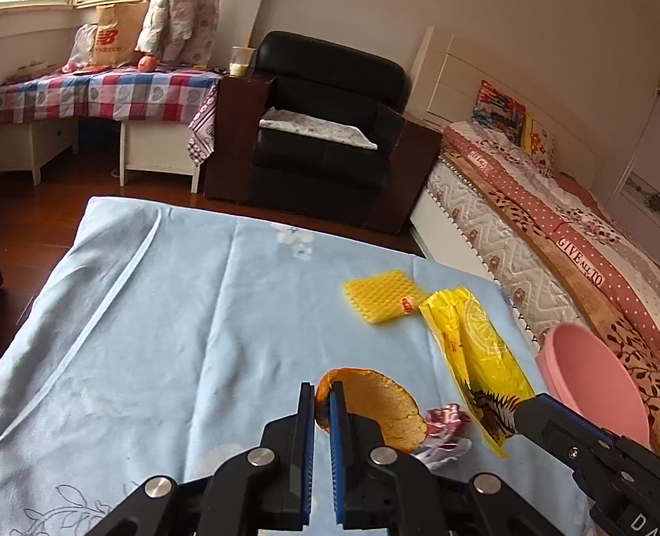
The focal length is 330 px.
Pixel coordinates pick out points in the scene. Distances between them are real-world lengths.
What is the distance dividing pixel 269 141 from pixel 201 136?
0.271 m

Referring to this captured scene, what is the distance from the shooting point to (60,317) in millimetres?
200

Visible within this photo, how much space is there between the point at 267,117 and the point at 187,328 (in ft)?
3.941

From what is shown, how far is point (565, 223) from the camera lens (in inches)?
30.95

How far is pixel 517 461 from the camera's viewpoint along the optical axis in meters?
0.223

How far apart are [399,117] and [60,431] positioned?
147.4cm

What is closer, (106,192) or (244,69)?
(244,69)

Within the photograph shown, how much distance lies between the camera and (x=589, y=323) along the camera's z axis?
23.12 inches

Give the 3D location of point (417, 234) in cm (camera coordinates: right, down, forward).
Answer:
(40.4, -15.9, 150.6)

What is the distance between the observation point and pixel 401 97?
1696mm

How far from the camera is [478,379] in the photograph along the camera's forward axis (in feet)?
0.491

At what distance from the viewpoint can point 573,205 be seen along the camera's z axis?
0.940 m

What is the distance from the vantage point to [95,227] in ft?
0.931

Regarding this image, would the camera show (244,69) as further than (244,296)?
Yes

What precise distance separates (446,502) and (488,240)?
3.514 ft

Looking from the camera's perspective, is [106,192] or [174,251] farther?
[106,192]

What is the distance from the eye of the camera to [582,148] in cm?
193.7

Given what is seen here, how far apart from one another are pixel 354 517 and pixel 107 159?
6.477 ft

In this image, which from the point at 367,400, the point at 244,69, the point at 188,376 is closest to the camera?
the point at 367,400

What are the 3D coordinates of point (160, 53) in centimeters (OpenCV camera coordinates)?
(-78.5, -106.3, 119.7)

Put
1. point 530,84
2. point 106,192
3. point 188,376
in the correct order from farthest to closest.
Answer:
point 530,84 → point 106,192 → point 188,376

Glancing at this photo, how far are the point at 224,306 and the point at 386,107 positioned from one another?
1521mm

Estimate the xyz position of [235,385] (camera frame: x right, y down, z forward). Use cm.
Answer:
(-6.8, 8.2, 22.0)
